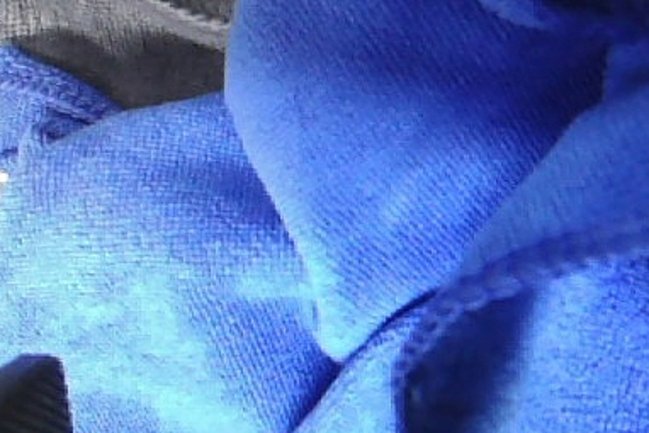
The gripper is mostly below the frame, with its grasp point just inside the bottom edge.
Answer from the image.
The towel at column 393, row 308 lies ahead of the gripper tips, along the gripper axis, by 3.6 centimetres.
